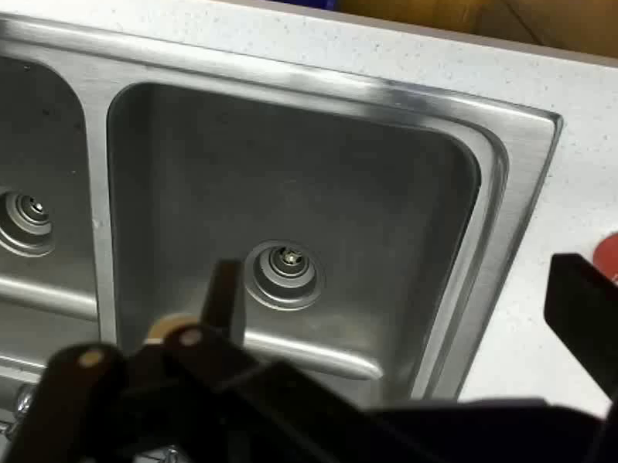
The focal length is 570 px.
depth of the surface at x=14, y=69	652 millimeters
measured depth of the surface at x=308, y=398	91 millimeters
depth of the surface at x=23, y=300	838 millimeters
